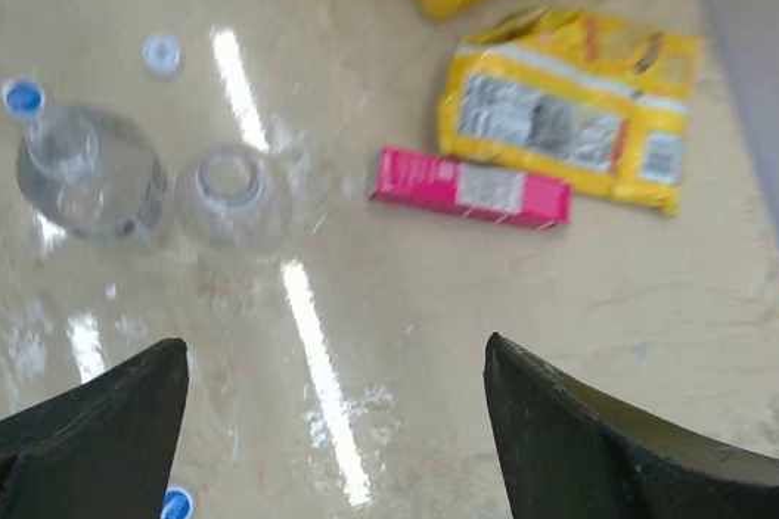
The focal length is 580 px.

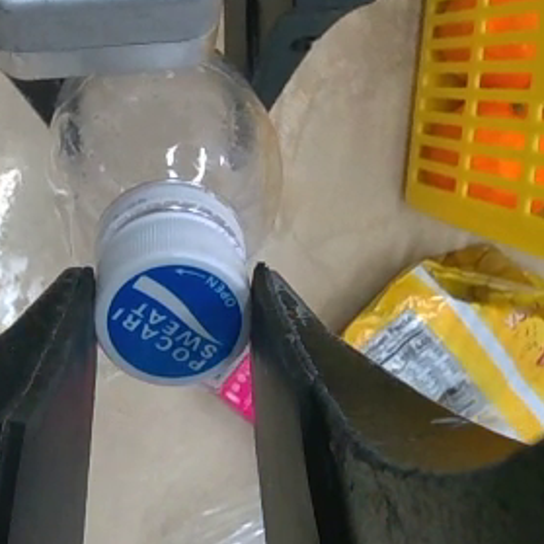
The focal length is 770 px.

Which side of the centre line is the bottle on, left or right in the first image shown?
left
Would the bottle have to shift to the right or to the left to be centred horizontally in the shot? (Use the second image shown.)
right
